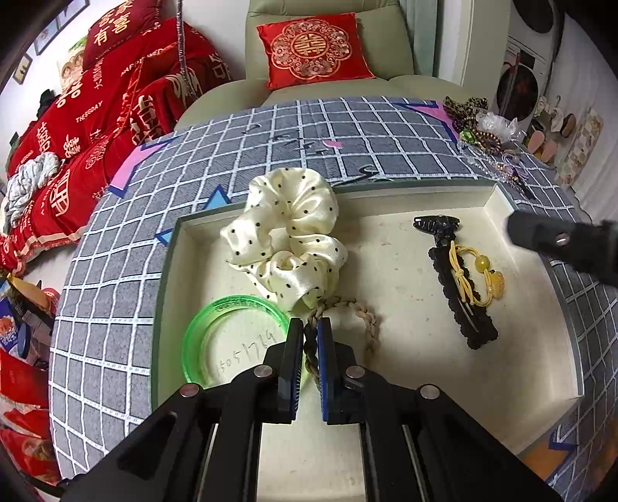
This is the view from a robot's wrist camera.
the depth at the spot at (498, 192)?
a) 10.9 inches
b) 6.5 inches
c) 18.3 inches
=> b
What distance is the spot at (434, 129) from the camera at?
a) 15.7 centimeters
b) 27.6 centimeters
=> b
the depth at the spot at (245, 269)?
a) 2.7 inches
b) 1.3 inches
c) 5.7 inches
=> c
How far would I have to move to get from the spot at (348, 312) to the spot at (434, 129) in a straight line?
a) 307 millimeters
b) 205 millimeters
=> a
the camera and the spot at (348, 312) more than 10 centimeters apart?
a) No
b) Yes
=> b
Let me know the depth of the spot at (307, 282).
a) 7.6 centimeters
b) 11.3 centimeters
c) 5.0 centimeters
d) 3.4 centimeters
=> b
